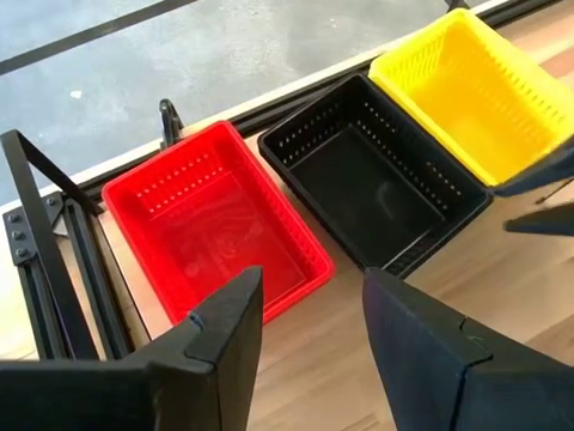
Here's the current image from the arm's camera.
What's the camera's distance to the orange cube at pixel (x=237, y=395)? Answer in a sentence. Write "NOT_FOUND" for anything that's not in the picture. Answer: NOT_FOUND
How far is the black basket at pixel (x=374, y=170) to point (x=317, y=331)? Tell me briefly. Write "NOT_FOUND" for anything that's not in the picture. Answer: 0.164 meters
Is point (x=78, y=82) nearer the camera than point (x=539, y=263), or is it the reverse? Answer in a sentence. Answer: Point (x=539, y=263) is nearer.
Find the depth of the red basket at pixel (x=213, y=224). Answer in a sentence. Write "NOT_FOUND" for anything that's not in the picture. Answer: It's 0.357 meters away.
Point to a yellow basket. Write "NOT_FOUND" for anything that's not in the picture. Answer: (x=483, y=92)
